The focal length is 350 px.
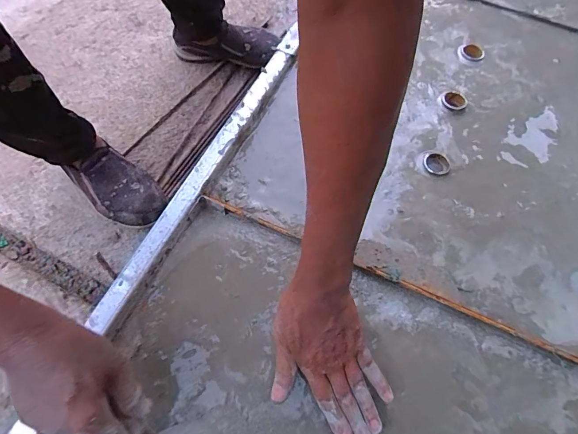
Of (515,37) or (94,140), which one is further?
(515,37)

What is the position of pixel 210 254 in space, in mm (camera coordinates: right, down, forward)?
(-108, 51, 480)

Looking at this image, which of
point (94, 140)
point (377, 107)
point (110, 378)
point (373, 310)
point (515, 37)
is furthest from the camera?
point (515, 37)

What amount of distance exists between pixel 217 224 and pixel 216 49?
19.53 inches

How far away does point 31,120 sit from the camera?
0.473m

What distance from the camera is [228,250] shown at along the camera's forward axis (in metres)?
0.481

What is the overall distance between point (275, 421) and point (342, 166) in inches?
11.85

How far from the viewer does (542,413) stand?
427 mm

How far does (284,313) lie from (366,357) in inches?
4.27

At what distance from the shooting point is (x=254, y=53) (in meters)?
0.802

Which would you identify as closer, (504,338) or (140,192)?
(504,338)

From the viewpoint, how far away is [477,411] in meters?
0.419

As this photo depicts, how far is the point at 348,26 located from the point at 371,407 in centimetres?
37.8

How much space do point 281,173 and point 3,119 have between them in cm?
36.7

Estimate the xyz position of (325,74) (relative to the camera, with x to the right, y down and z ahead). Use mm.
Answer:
(26, -101, 251)

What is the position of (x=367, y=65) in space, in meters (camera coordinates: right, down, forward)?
(0.054, -0.104, 0.243)

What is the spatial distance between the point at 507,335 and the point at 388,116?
357 mm

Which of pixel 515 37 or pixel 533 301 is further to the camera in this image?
pixel 515 37

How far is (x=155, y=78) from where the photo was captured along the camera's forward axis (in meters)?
0.816

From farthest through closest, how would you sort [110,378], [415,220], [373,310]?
[415,220] > [373,310] > [110,378]

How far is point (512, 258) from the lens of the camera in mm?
504

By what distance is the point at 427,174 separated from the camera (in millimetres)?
551

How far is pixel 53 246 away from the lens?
63.6 centimetres
